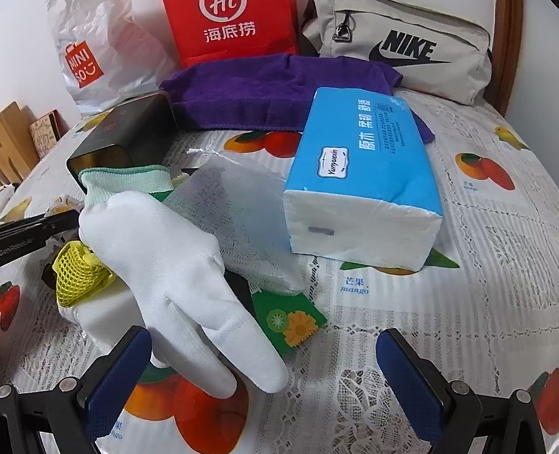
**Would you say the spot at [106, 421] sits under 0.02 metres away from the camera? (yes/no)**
No.

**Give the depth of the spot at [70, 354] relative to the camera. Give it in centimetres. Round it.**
Roughly 13 centimetres.

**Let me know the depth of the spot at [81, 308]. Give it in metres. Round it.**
Roughly 0.12 metres.

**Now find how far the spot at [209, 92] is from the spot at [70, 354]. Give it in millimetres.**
Roughly 399 millimetres.

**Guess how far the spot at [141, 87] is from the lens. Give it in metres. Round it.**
Roughly 0.42 metres.

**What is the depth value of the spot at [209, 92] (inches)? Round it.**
Roughly 15 inches.

